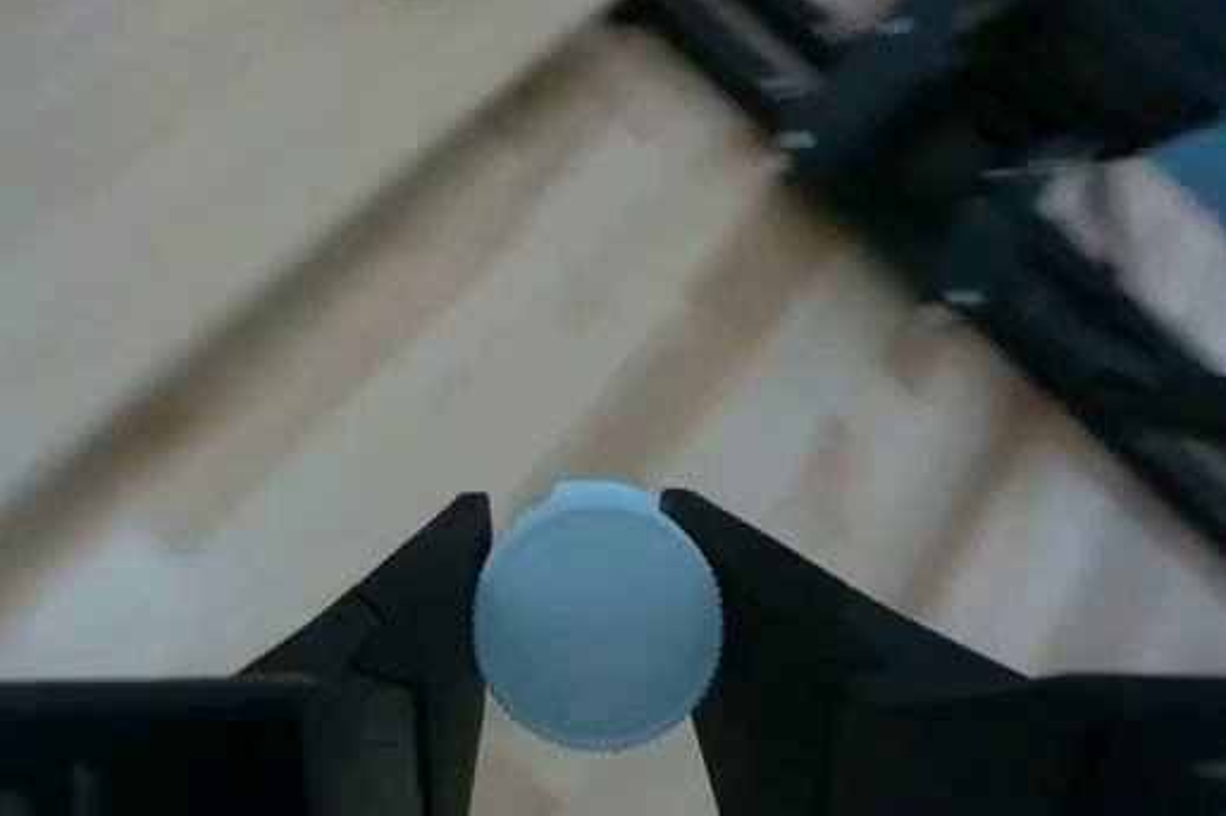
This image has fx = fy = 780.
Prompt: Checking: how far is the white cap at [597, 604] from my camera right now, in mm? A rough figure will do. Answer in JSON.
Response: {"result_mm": 78}

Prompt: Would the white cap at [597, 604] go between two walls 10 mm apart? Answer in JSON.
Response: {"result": false}

